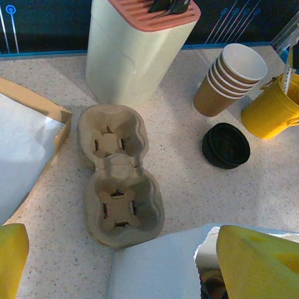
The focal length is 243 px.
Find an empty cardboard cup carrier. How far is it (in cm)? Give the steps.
Pixel: (115, 174)
Edge pixels: (115, 104), (127, 247)
Span in the image = sqrt((127 - 115)^2 + (247 - 104)^2) = 144 px
Actual span ≈ 21.7 cm
Depth = focal length * actual span / span in the image = 243 * 21.7 / 144 = 36.6 cm
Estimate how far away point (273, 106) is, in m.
0.479
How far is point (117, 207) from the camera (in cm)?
36.3
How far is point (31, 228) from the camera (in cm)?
35.9
